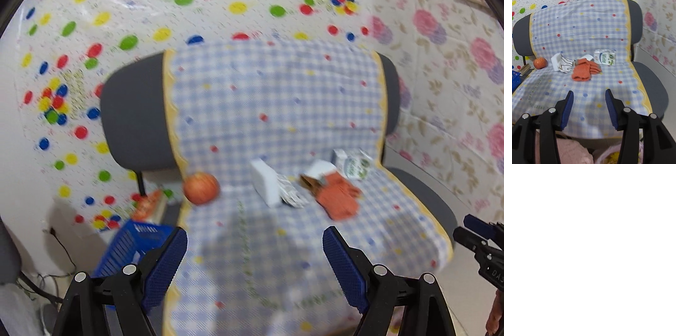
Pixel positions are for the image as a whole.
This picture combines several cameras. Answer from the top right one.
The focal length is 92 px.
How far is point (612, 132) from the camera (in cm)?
20.5
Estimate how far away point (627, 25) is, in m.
0.404
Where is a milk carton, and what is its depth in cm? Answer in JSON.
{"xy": [605, 59], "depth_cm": 45.4}
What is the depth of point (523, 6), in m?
0.415
